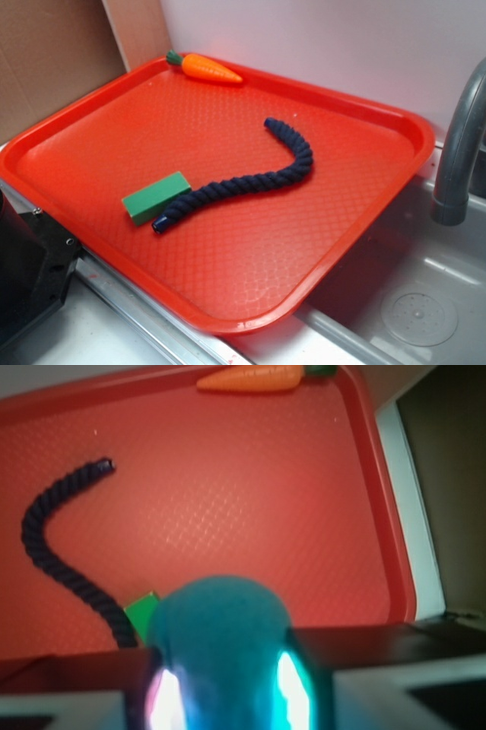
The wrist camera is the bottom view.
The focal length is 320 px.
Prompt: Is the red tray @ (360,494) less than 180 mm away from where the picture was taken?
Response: nope

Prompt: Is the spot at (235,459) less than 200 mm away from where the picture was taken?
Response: nope

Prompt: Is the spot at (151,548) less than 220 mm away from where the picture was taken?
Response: nope

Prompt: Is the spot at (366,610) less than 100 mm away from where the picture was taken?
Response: nope

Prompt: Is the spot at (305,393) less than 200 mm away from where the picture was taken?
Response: nope

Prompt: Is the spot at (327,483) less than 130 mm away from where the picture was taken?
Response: nope

